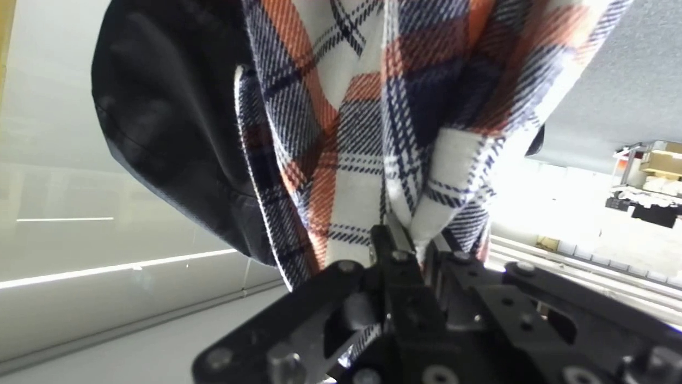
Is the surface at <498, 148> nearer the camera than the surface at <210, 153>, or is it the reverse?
surface at <498, 148>
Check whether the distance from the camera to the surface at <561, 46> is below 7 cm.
No.
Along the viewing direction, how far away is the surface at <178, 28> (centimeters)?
28.9
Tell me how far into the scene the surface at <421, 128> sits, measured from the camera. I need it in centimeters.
14.3
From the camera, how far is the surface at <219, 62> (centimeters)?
29.7
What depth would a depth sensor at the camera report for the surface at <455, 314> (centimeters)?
11.8
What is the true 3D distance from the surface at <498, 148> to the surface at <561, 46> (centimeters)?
3.7
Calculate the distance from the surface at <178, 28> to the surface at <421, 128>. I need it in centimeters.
22.8
